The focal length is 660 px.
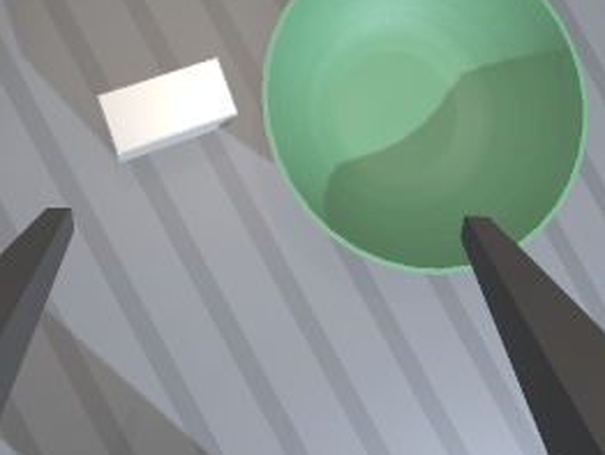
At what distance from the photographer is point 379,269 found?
40.2 centimetres

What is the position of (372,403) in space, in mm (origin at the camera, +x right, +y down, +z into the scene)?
(39, 100, 402)

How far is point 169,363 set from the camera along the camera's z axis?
37.4cm

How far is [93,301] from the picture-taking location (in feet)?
1.192

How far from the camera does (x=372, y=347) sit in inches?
15.80

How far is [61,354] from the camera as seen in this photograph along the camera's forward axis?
0.360 metres

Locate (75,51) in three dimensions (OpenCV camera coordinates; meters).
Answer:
(-0.131, -0.100, 0.358)

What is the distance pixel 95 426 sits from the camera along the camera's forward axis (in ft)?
1.198

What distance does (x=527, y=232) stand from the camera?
36.6cm

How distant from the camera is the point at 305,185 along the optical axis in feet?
1.171
